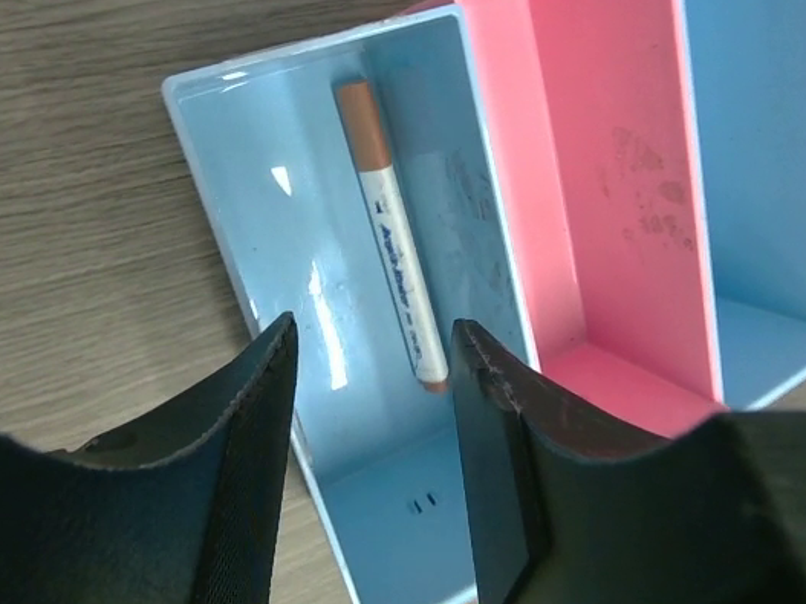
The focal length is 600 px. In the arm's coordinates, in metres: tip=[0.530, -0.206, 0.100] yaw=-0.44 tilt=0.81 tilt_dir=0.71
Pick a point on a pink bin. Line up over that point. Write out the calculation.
Pink bin: pixel (577, 37)
Going straight down, the gripper lands at: (297, 272)
Error right in the picture ≈ 0.097 m
Error up in the picture ≈ 0.085 m
Picture right, in the arm's axes = (cos(yaw), sin(yaw)) = (cos(-0.44), sin(-0.44)) = (0.905, -0.426)
Picture up, in the arm's axes = (-sin(yaw), cos(yaw)) = (0.426, 0.905)
Move = error right × picture right + error up × picture up = 0.097 × (0.905, -0.426) + 0.085 × (0.426, 0.905) = (0.124, 0.036) m
Target = tip + move = (0.530, -0.206) + (0.124, 0.036) = (0.654, -0.170) m
Length of the move = √(0.124² + 0.036²) = 0.129 m
Lined up already (within 0.02 m)? 0.129 ≥ 0.02, so no
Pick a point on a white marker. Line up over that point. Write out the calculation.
White marker: pixel (363, 121)
Going straight down, the gripper lands at: (297, 272)
Error right in the picture ≈ 0.021 m
Error up in the picture ≈ 0.053 m
Picture right, in the arm's axes = (cos(yaw), sin(yaw)) = (cos(-0.44), sin(-0.44)) = (0.905, -0.426)
Picture up, in the arm's axes = (-sin(yaw), cos(yaw)) = (0.426, 0.905)
Move = error right × picture right + error up × picture up = 0.021 × (0.905, -0.426) + 0.053 × (0.426, 0.905) = (0.042, 0.039) m
Target = tip + move = (0.530, -0.206) + (0.042, 0.039) = (0.572, -0.167) m
Length of the move = √(0.042² + 0.039²) = 0.057 m
Lined up already (within 0.02 m)? 0.057 ≥ 0.02, so no
